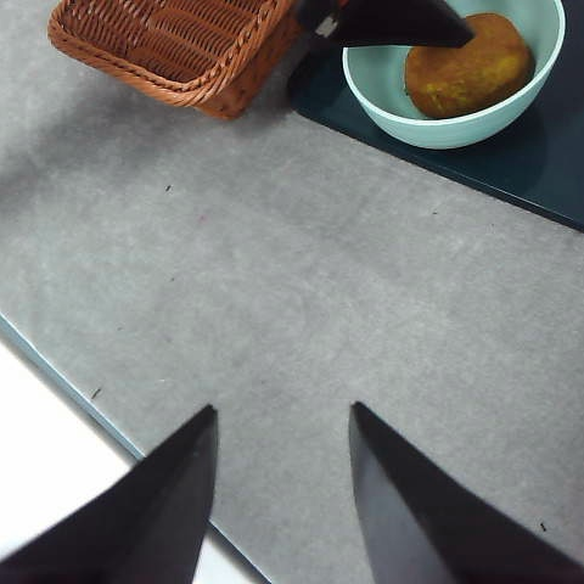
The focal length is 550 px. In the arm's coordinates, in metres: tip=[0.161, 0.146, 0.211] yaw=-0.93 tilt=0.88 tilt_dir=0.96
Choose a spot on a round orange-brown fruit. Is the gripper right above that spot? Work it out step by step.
Round orange-brown fruit: pixel (450, 82)
Spot straight below the gripper: (410, 500)
Error right in the picture ≈ 0.051 m
Error up in the picture ≈ 0.220 m
Picture right, in the arm's axes = (cos(yaw), sin(yaw)) = (cos(-0.93), sin(-0.93)) = (0.598, -0.802)
Picture up, in the arm's axes = (-sin(yaw), cos(yaw)) = (0.802, 0.598)
Move = error right × picture right + error up × picture up = 0.051 × (0.598, -0.802) + 0.220 × (0.802, 0.598) = (0.207, 0.091) m
Goal = tip + move = (0.161, 0.146) + (0.207, 0.091) = (0.368, 0.237) m
Distance to move = √(0.207² + 0.091²) = 0.226 m
Lined up (within 0.02 m)? 0.226 ≥ 0.02, so no
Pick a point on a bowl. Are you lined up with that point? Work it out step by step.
Bowl: pixel (372, 67)
Spot straight below the gripper: (410, 500)
Error right in the picture ≈ 0.007 m (measured parallel to the ground, though from here the point appears left of the landing spot)
Error up in the picture ≈ 0.253 m
Picture right, in the arm's axes = (cos(yaw), sin(yaw)) = (cos(-0.93), sin(-0.93)) = (0.598, -0.802)
Picture up, in the arm's axes = (-sin(yaw), cos(yaw)) = (0.802, 0.598)
Move = error right × picture right + error up × picture up = 0.007 × (0.598, -0.802) + 0.253 × (0.802, 0.598) = (0.207, 0.146) m
Goal = tip + move = (0.161, 0.146) + (0.207, 0.146) = (0.368, 0.292) m
Distance to move = √(0.207² + 0.146²) = 0.253 m
Lined up (within 0.02 m)? 0.253 ≥ 0.02, so no
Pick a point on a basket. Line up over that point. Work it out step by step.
Basket: pixel (205, 55)
Spot straight below the gripper: (410, 500)
Error right in the picture ≈ -0.129 m
Error up in the picture ≈ 0.336 m
Picture right, in the arm's axes = (cos(yaw), sin(yaw)) = (cos(-0.93), sin(-0.93)) = (0.598, -0.802)
Picture up, in the arm's axes = (-sin(yaw), cos(yaw)) = (0.802, 0.598)
Move = error right × picture right + error up × picture up = -0.129 × (0.598, -0.802) + 0.336 × (0.802, 0.598) = (0.192, 0.304) m
Goal = tip + move = (0.161, 0.146) + (0.192, 0.304) = (0.353, 0.450) m
Distance to move = √(0.192² + 0.304²) = 0.360 m
Lined up to begin with (within 0.02 m)? 0.360 ≥ 0.02, so no
